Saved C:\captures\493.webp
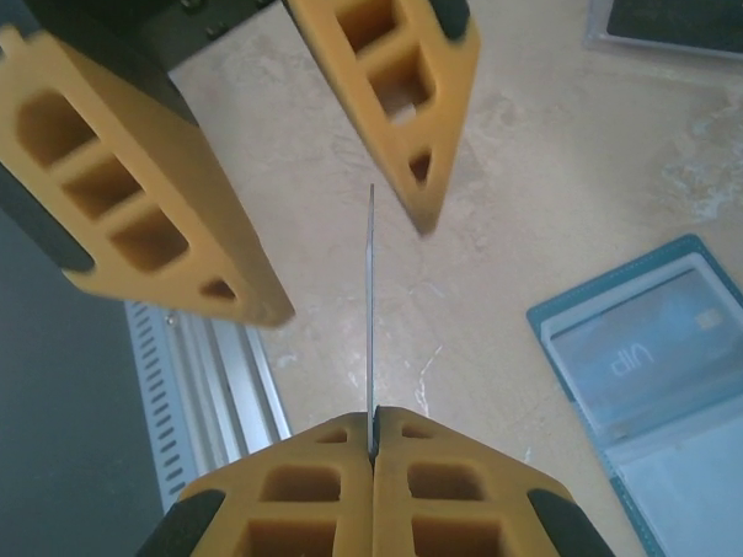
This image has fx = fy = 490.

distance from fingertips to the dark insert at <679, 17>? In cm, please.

The Euclidean distance from the gripper fingertips to the dark insert at <679, 17> is 32.4 centimeters.

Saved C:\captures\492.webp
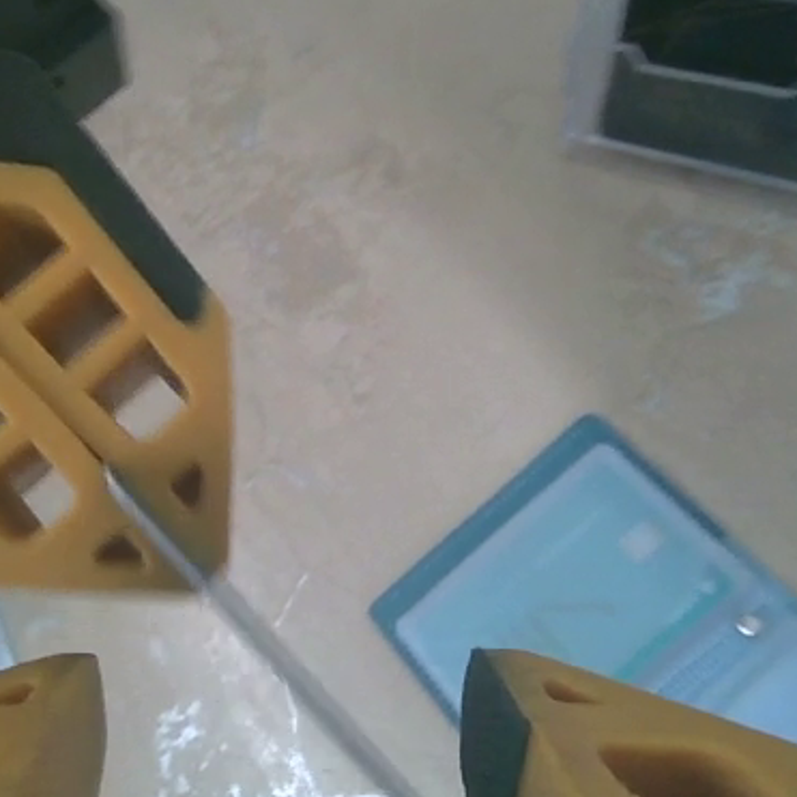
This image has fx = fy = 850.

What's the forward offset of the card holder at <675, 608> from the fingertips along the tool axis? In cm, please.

Measured along the approach axis, the fingertips are short of the card holder at <675, 608> by 13.0 centimeters.

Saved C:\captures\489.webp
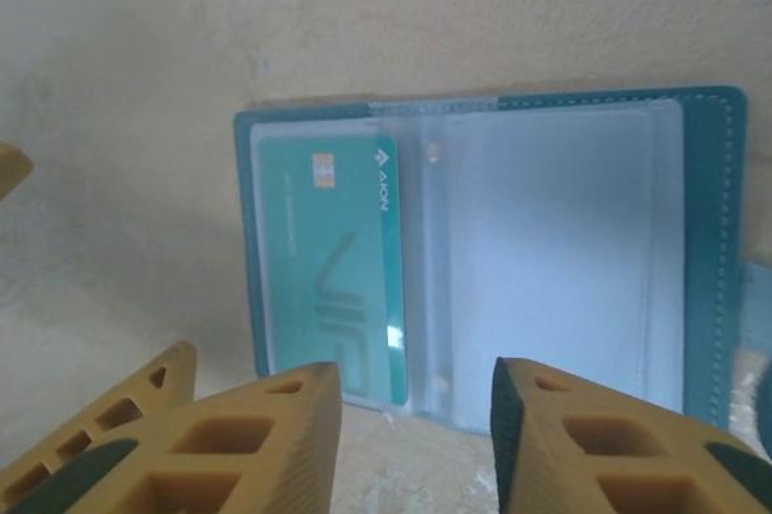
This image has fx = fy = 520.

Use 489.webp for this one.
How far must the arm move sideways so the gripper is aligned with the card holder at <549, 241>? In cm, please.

Lining my fingers up with the card holder at <549, 241> takes a sideways move of 3.5 centimeters right.

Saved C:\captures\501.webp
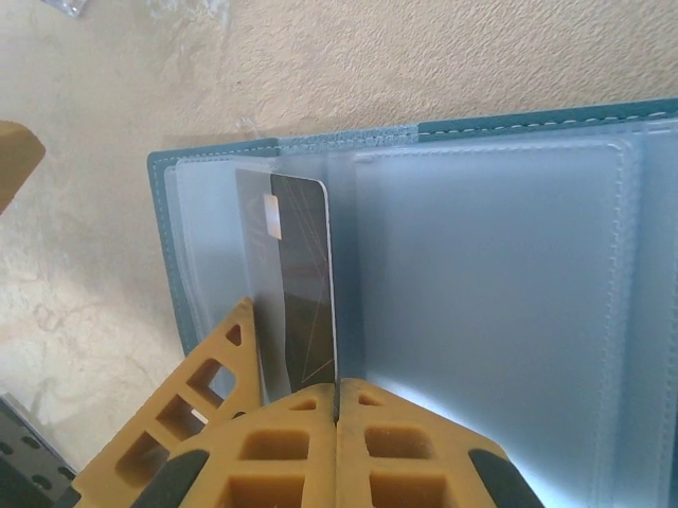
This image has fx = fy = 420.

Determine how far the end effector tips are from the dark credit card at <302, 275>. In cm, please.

The Euclidean distance from the gripper fingertips to the dark credit card at <302, 275> is 3.0 centimeters.

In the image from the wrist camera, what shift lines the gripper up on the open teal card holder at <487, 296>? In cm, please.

The end effector points straight at the open teal card holder at <487, 296> after shifting 3.1 centimeters right and 2.5 centimeters up.

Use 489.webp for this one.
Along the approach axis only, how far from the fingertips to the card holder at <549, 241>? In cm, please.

Along where the gripper points, the separation between its tips and the card holder at <549, 241> is 5.1 centimeters.

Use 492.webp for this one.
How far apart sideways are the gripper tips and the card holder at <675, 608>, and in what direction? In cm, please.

The lateral offset of the card holder at <675, 608> from the gripper fingertips is 11.6 centimeters right.

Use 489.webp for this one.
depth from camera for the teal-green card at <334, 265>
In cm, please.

Measured from the camera, the teal-green card at <334, 265> is 17.1 centimeters away.

